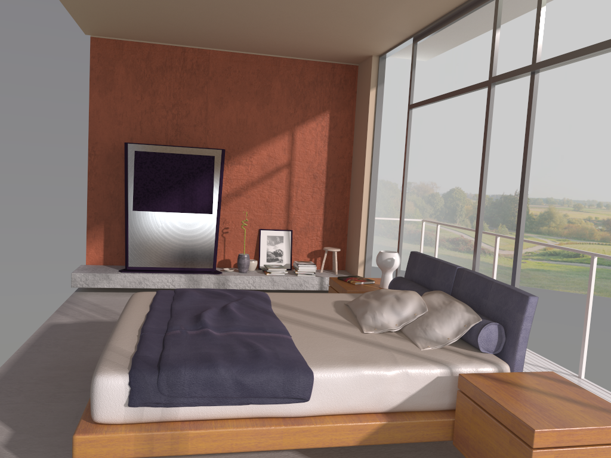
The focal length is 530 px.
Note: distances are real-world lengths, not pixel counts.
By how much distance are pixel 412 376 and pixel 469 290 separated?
3.40 feet

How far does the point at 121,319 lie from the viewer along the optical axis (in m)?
3.39

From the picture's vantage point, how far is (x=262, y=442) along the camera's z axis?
2597 mm

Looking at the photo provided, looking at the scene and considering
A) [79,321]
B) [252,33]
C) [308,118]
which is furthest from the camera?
[308,118]

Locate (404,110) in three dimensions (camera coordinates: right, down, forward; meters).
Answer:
(4.47, -5.35, 23.80)

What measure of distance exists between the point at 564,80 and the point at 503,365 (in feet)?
69.2

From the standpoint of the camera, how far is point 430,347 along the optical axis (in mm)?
3118

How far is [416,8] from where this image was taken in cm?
488

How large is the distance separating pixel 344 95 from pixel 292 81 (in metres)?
0.76

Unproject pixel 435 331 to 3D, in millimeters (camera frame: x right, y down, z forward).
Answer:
(790, 627, 3223)

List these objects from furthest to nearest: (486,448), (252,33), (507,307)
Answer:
1. (252,33)
2. (507,307)
3. (486,448)

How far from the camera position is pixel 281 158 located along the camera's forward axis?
285 inches

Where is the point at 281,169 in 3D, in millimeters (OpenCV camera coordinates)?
(-323, -813, 7248)

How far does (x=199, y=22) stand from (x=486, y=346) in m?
4.52

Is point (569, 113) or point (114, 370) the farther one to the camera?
point (569, 113)

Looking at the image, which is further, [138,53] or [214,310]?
[138,53]

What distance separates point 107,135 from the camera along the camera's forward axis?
265 inches

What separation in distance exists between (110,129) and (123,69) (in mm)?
770

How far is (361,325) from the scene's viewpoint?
11.4ft

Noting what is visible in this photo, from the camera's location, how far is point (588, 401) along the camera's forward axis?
8.15ft

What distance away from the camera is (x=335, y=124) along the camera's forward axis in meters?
7.34

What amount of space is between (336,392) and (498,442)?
80 centimetres

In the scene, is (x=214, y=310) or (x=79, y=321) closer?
(x=214, y=310)
